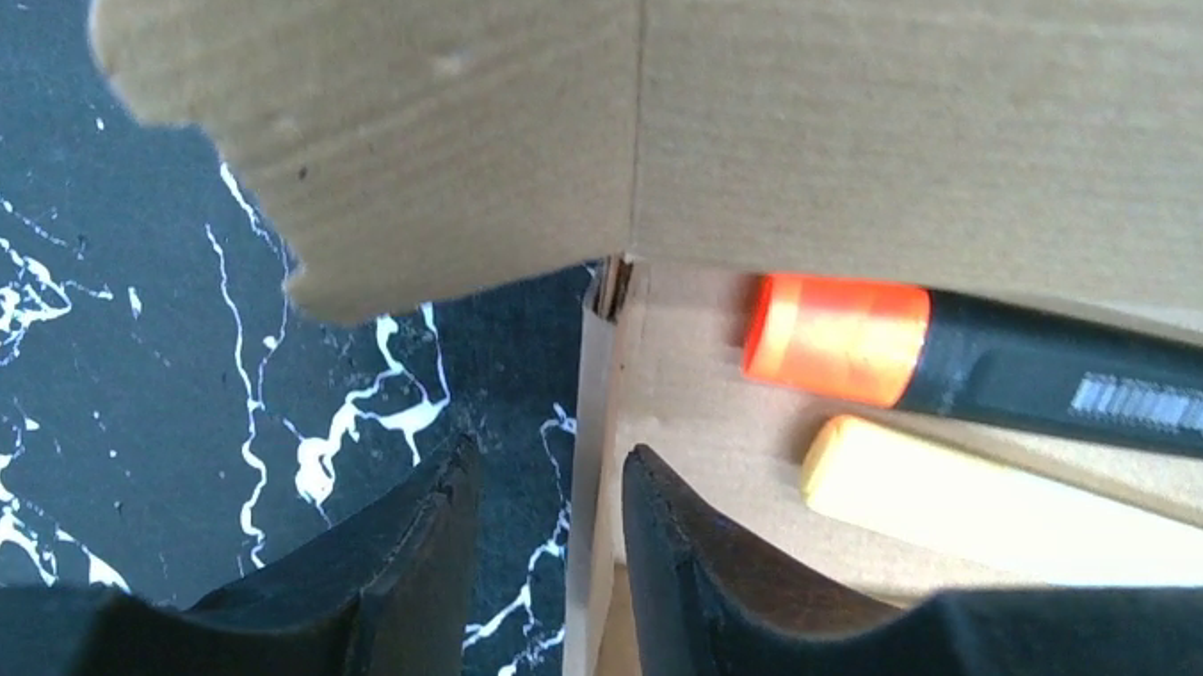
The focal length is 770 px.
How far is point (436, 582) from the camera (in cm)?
9.6
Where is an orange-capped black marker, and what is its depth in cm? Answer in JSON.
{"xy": [890, 346], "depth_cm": 15.6}
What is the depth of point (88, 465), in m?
0.221
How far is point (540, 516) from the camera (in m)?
0.207
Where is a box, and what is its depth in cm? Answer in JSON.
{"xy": [1004, 114], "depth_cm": 8.2}
